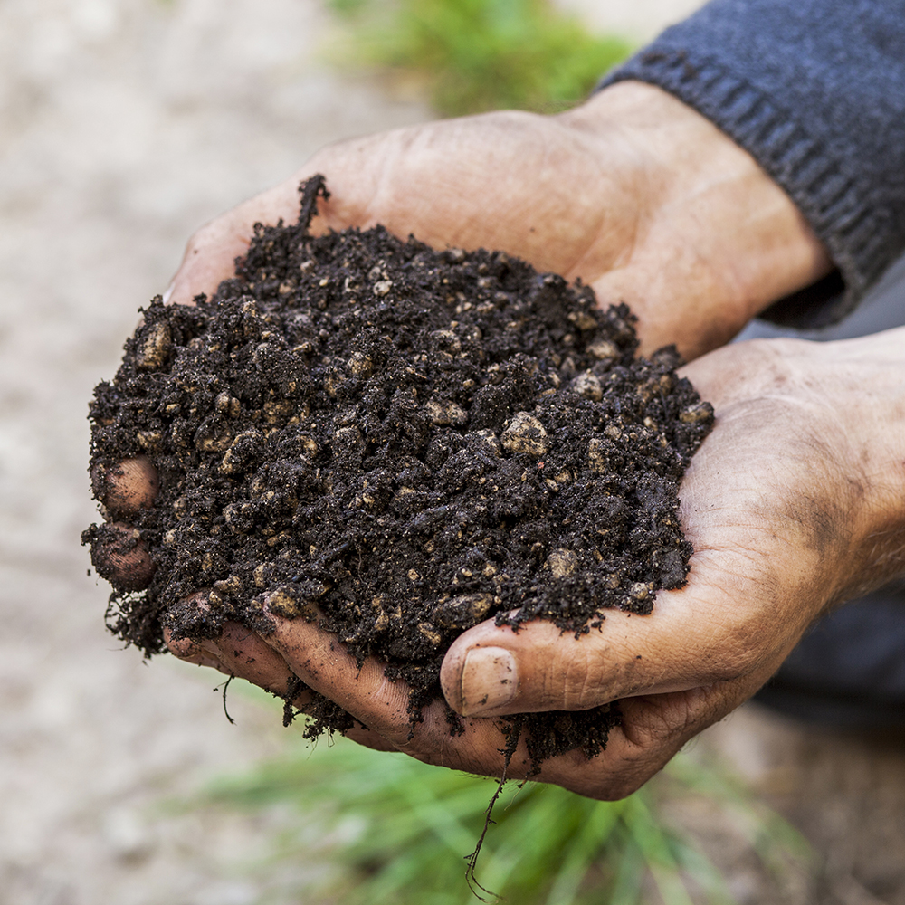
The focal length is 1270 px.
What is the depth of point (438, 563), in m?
0.263
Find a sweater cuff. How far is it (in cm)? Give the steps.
Pixel: (785, 168)
Endpoints: (661, 38), (870, 285)
Apparent span = √((870 − 661)² + (285 − 38)²) = 324 px
Actual span ≈ 9.1 cm
Distance = focal length × actual span / apparent span = 1270 × 9.1 / 324 = 35.7 cm
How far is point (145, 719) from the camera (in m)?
0.446
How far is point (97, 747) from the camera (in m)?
0.436
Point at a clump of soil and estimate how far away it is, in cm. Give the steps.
Pixel: (397, 458)
Endpoints: (94, 426), (678, 481)
Apparent span = √((678 − 94)² + (481 − 426)²) = 587 px
Actual span ≈ 12.8 cm
Distance = focal length × actual span / apparent span = 1270 × 12.8 / 587 = 27.7 cm
